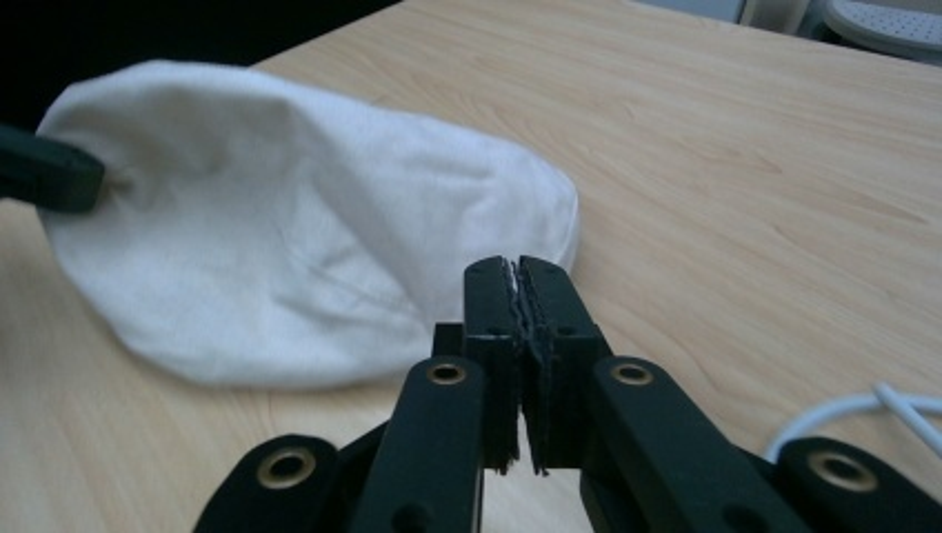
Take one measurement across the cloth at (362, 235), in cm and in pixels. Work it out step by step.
True size: about 22.0 cm
Edge pixels: (52, 213), (573, 250)
Size in the image = sqrt((573 - 52)^2 + (250 - 213)^2) = 522 px
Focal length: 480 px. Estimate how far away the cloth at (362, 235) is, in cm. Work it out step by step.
Distance = focal length * true size / size in the image = 480 * 22.0 / 522 = 20.2 cm
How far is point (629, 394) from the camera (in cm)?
6.6
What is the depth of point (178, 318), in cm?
20.5
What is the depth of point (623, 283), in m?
0.235
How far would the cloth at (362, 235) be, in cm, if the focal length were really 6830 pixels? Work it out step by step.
Distance = focal length * true size / size in the image = 6830 * 22.0 / 522 = 287.9 cm
